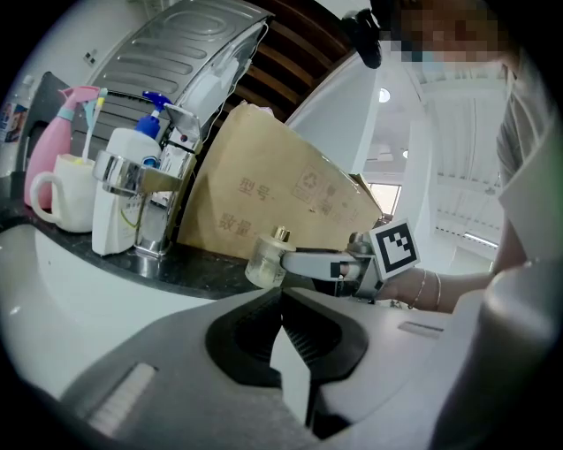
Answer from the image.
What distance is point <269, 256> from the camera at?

201 mm

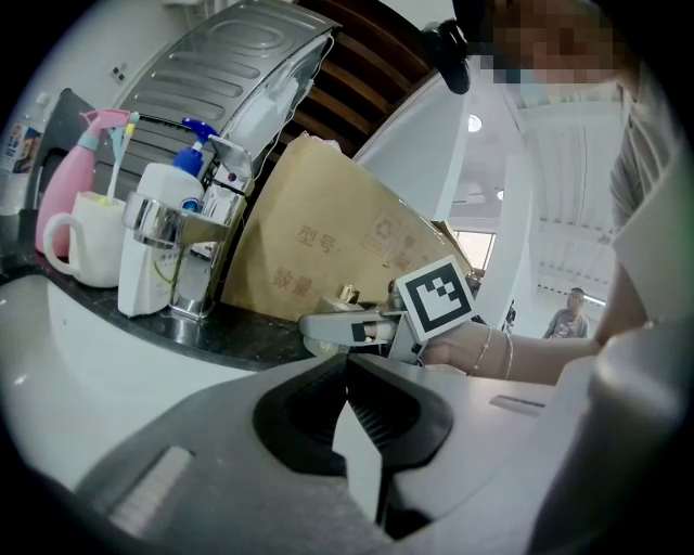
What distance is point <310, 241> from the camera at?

236 mm

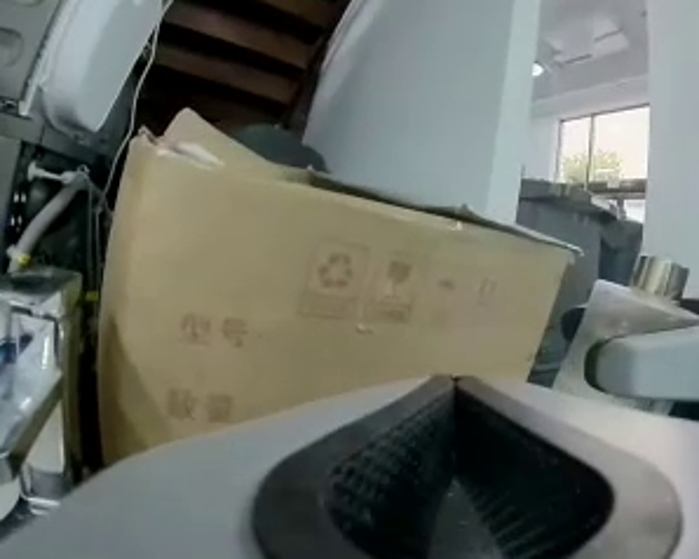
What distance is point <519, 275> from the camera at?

411 mm

